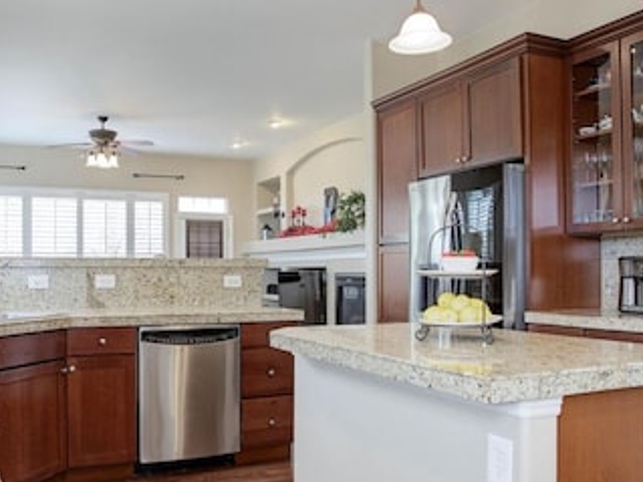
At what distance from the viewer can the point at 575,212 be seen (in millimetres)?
3871

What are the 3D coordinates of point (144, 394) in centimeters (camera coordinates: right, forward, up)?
(-97, 351, -83)

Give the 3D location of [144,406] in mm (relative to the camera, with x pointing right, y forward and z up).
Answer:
(-967, 3512, -898)

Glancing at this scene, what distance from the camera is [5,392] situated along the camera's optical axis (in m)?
2.93

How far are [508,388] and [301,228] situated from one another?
6218mm

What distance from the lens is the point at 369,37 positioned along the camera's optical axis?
4995 mm

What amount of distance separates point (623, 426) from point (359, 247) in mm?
4632

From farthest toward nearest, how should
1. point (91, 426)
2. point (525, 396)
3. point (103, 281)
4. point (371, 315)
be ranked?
point (371, 315) > point (103, 281) > point (91, 426) > point (525, 396)

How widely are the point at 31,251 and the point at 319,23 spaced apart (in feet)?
18.5

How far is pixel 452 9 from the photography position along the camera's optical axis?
453 cm

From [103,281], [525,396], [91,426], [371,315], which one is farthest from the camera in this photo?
[371,315]

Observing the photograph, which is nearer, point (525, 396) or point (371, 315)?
point (525, 396)

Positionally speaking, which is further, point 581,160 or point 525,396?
point 581,160

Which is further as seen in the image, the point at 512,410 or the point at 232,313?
the point at 232,313

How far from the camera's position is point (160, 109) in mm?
6852

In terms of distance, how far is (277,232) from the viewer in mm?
9094

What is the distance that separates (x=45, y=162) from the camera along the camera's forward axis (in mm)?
8622

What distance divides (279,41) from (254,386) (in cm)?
261

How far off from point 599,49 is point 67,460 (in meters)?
3.58

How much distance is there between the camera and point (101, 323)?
3.44m

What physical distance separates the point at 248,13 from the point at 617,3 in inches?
86.8

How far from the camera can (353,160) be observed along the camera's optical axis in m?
7.64

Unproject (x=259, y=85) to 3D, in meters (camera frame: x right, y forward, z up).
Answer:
(-0.58, 6.10, 1.40)
